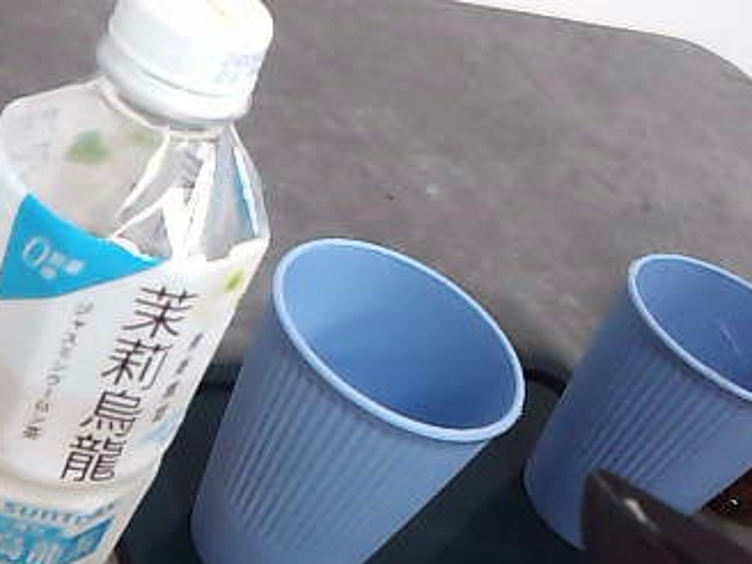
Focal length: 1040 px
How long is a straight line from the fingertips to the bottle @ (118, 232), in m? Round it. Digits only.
0.09
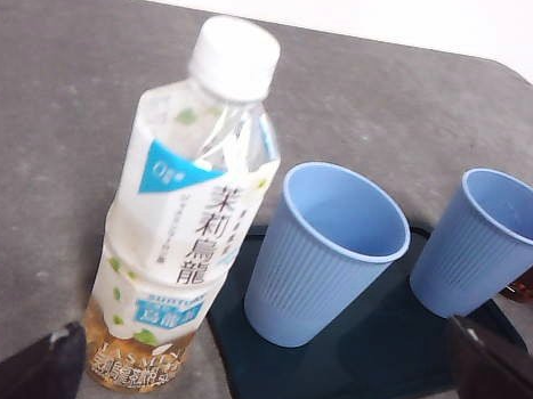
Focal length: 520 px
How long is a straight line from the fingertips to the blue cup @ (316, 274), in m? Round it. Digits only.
0.18
